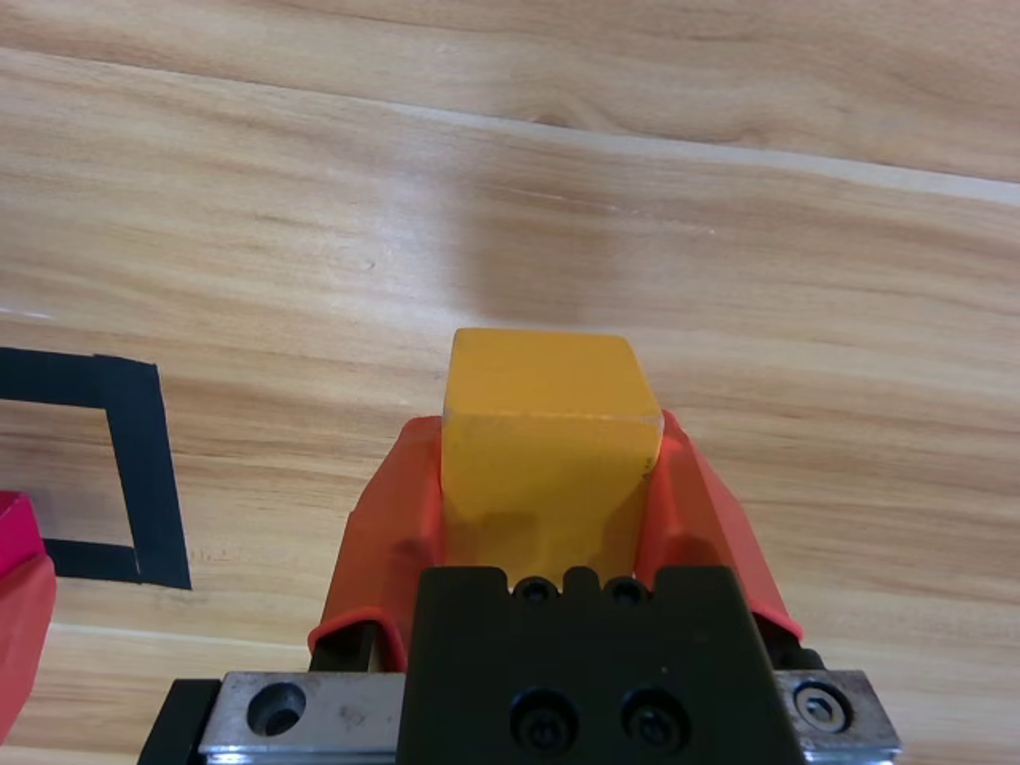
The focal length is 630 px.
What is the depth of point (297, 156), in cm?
17.0
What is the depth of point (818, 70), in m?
0.159
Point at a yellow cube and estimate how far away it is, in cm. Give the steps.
Location: (550, 413)
Opposite edges: (441, 453), (654, 462)
Apparent span = √((654 - 441)² + (462 - 453)²) = 213 px
Physical span ≈ 4.1 cm
Depth = focal length · physical span / apparent span = 630 · 4.1 / 213 = 12.1 cm
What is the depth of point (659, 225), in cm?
17.9
